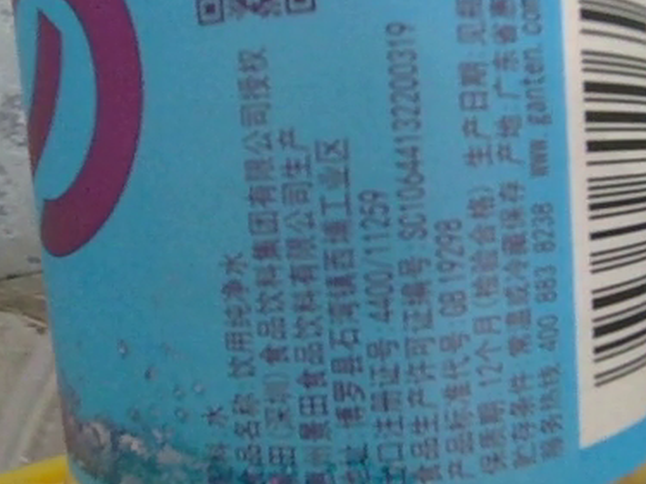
> Estimate how far from the lens point (559, 233) is. Give it in mm. Answer in JSON.
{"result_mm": 60}
> If you stretched a string from point (626, 376) straight to point (559, 233), how long would it be (mm)? Answer in JSON.
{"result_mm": 17}
> How far off is point (130, 73) from whoever took this picture (mm)? Answer in JSON.
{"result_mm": 59}
> How much distance separates the camera from point (626, 376) (mm)? Answer in JSON.
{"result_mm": 65}
> how far is it point (130, 73) to point (107, 133)
Give it in mm. Answer in JSON.
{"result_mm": 6}
> How far is point (88, 300) away from point (546, 85) (mm)? Answer in JSON.
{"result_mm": 47}
> Tell me if point (546, 85) is beyond 20 mm from the camera. Answer in JSON.
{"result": true}
> Estimate the camera's range to point (107, 88). Give it in mm. Answer in JSON.
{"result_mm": 61}
